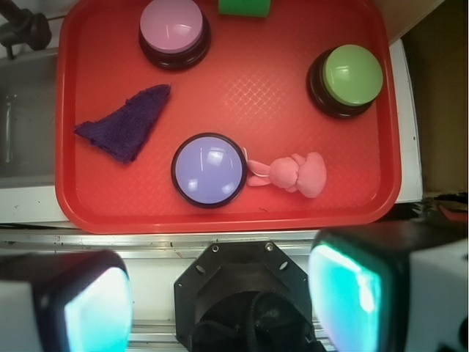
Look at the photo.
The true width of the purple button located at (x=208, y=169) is 8.3cm.
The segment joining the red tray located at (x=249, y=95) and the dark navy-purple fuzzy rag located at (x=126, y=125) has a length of 15.1cm.
